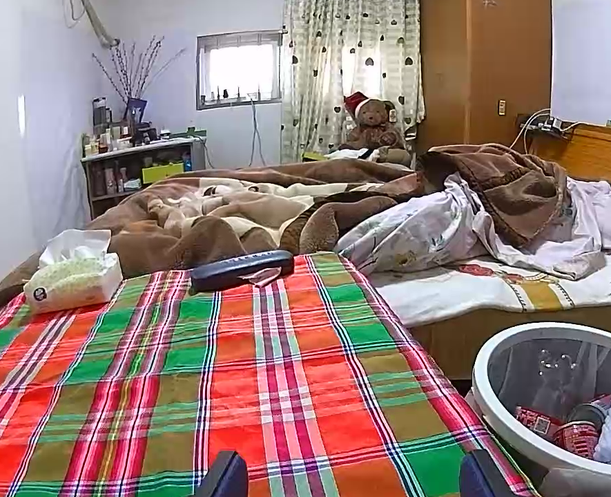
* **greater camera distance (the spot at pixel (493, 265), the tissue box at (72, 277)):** spot at pixel (493, 265)
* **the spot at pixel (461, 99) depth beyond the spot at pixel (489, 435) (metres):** 1.86
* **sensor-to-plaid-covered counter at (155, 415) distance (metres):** 0.31
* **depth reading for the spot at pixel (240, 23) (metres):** 2.58
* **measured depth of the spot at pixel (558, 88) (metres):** 1.97
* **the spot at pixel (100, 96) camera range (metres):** 2.48
